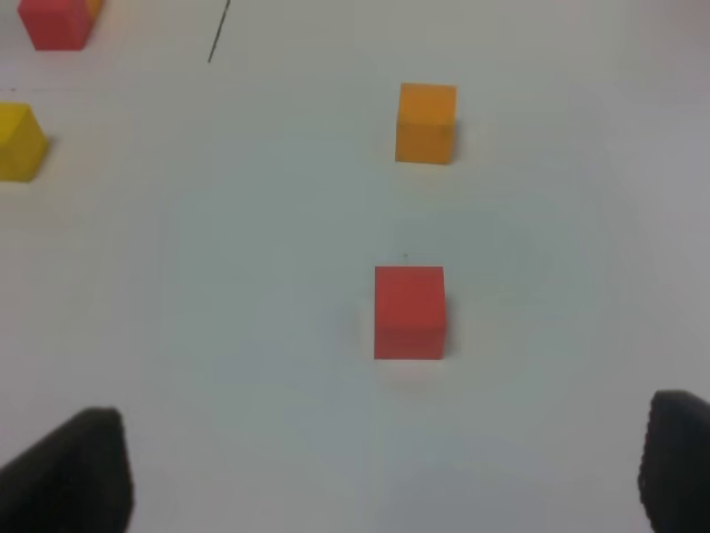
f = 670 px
Q: In the camera image, the red cube seen at (x=411, y=293) is absent from which side of the yellow cube seen at (x=23, y=141): left or right?
A: left
Q: If each half of the frame held a separate inventory, which half's inventory, left or right, would be missing the yellow cube seen at (x=23, y=141)?
A: right
